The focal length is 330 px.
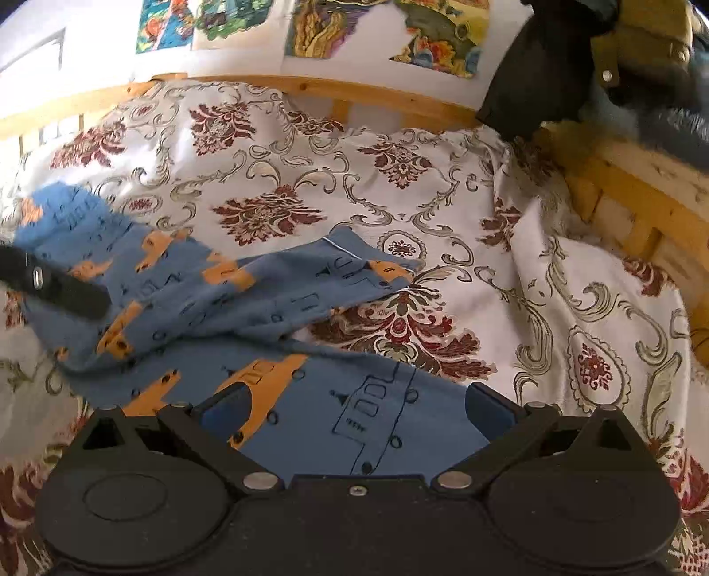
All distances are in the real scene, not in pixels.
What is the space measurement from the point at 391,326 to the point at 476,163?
43.8cm

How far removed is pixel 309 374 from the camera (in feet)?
0.769

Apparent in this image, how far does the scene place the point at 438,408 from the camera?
221mm

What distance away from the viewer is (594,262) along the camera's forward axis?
11.80 inches

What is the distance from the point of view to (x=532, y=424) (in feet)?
0.235

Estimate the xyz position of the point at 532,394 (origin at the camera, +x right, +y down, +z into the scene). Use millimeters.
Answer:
(142, 72, 237)

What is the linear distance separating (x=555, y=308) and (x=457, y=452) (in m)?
0.171

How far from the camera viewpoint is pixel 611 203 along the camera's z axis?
46.0cm

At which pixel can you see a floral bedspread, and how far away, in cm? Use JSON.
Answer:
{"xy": [399, 186], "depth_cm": 55.1}

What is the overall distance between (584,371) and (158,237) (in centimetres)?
43.9

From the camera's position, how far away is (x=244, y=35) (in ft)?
2.190

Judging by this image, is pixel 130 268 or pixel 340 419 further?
pixel 130 268

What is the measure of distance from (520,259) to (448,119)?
0.595 meters

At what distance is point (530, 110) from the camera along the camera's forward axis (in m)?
0.478

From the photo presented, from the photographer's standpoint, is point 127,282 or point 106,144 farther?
point 106,144

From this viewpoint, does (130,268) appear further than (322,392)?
Yes

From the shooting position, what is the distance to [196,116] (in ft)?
1.767

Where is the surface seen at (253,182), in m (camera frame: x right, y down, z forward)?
(-0.185, -0.216, 0.527)
